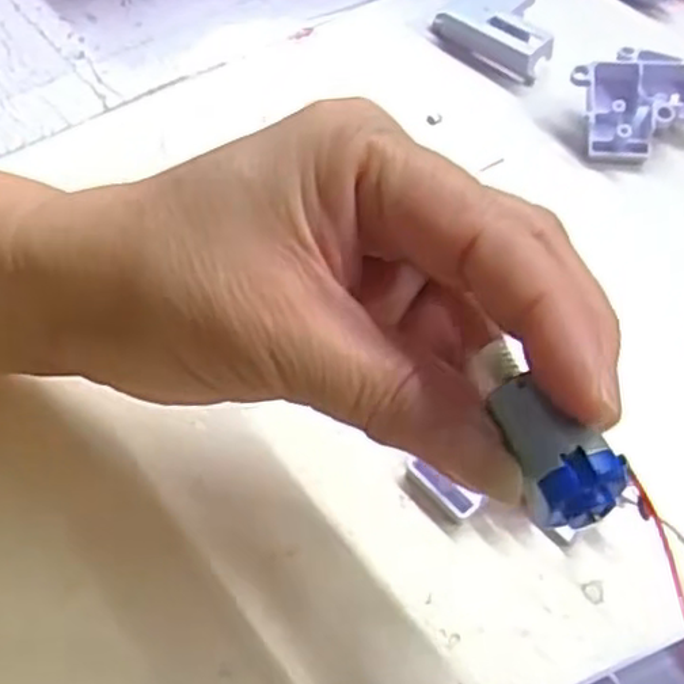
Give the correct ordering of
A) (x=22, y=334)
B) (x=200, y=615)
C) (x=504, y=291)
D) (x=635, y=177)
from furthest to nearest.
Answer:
(x=635, y=177)
(x=200, y=615)
(x=22, y=334)
(x=504, y=291)

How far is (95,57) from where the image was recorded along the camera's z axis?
0.352 meters

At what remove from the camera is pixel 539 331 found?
154 millimetres

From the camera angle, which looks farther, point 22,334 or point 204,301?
point 22,334

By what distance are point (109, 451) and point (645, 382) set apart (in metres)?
0.196

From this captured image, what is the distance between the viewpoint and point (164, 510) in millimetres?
232

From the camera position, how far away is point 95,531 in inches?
8.98

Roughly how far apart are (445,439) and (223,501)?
0.089m

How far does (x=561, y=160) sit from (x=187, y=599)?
8.18 inches

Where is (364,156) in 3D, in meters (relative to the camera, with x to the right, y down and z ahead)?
(0.004, -0.036, 0.168)

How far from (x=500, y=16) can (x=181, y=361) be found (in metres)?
0.245

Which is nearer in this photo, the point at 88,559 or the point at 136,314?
the point at 136,314

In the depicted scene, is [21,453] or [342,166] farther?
[21,453]

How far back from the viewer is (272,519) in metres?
0.232

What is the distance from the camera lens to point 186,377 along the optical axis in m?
0.176

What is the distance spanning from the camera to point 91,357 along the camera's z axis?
18.5 centimetres

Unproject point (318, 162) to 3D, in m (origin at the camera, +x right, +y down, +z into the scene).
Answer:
(-0.005, -0.035, 0.170)

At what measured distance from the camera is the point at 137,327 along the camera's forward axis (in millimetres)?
171

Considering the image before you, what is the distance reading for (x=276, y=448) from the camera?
0.245 m

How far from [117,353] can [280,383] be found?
0.116 ft

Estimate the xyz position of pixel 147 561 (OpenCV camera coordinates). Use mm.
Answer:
(-50, 56, 224)

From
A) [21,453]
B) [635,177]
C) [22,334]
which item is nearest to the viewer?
[22,334]

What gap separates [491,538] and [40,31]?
0.277 meters
